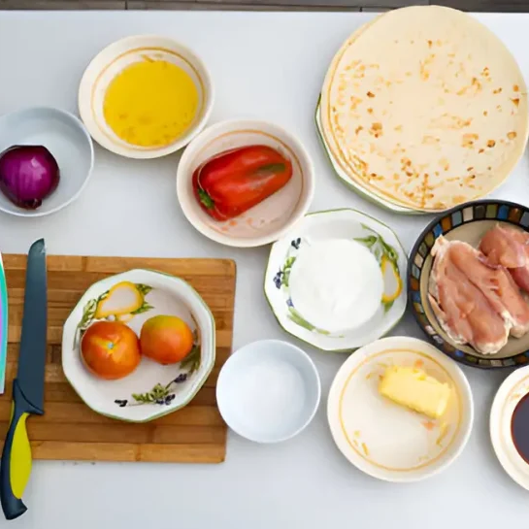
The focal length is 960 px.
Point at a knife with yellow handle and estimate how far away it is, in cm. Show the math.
Location: (25, 385)
Edge pixels: (11, 519), (41, 239)
Apparent size = √((41 − 11)² + (519 − 239)²) = 282 px
Physical size ≈ 31.4 cm
Distance from the camera = focal length × physical size ÷ apparent size = 960 × 31.4 ÷ 282 = 106.9 cm
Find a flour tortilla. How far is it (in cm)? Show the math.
Location: (424, 108)
Edge pixels: (331, 66), (522, 151)
Apparent size = √((522 − 331)² + (151 − 66)²) = 209 px
Physical size ≈ 25.8 cm
Distance from the camera = focal length × physical size ÷ apparent size = 960 × 25.8 ÷ 209 = 118.5 cm
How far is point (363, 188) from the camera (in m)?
1.147
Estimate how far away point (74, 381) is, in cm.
105.1
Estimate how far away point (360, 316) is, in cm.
111.2
